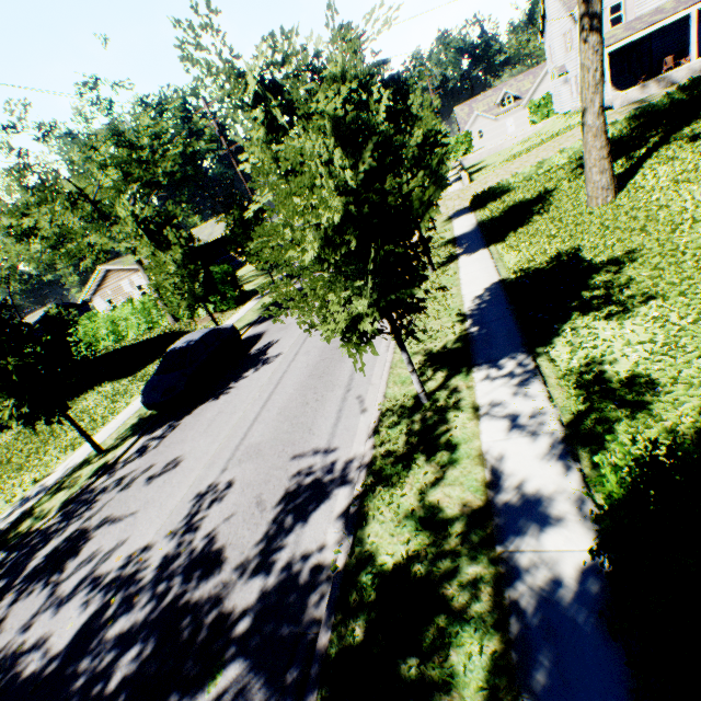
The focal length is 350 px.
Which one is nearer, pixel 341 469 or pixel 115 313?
pixel 341 469

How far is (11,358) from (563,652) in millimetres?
12960

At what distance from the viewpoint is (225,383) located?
42.3 ft

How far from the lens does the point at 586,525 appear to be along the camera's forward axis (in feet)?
13.0

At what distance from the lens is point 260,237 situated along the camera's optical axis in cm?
2202

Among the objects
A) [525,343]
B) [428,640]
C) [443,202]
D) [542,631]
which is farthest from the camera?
[443,202]

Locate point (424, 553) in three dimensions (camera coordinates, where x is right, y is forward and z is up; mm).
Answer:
(933, 4422, -2563)

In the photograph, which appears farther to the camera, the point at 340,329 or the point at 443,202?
the point at 443,202

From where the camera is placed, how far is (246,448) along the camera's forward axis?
27.7 feet

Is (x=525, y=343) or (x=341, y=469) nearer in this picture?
(x=341, y=469)

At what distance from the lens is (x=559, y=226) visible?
1186cm

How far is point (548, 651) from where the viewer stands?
3201 millimetres

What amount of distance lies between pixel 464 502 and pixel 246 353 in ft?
39.4

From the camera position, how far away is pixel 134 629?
17.6ft

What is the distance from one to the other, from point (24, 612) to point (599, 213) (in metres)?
17.4

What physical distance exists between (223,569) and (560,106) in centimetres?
4629

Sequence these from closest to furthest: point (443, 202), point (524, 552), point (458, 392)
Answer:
point (524, 552), point (458, 392), point (443, 202)

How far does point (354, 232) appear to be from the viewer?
4.67 metres

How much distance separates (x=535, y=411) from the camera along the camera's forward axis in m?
5.67

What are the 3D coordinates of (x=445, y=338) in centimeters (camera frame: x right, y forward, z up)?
(238, 879, 29)

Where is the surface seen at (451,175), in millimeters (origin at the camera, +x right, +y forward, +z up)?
(11806, 40844, 20358)

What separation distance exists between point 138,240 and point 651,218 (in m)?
18.4

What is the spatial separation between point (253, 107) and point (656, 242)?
29.9ft
